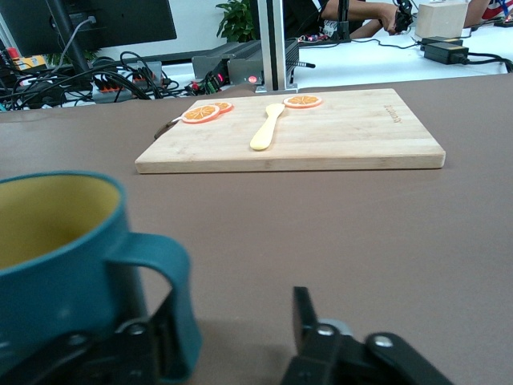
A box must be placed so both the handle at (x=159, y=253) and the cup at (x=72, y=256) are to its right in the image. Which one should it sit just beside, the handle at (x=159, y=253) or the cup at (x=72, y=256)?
The cup.
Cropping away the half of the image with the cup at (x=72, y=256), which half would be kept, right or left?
Right.
